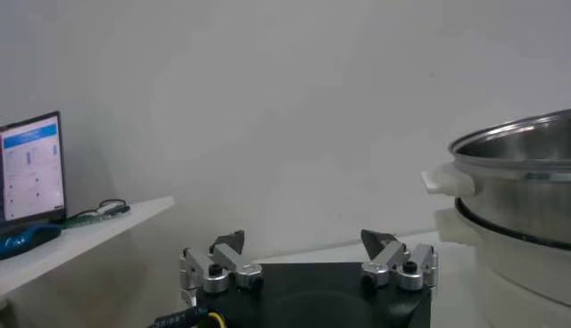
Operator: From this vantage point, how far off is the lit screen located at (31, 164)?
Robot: 66.8 cm
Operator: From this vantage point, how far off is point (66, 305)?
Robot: 86.1 cm
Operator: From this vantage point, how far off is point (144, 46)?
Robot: 69.5 cm
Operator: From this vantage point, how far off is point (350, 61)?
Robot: 61.1 cm
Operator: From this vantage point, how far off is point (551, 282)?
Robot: 24.5 cm
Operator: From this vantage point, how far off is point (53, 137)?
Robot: 65.9 cm
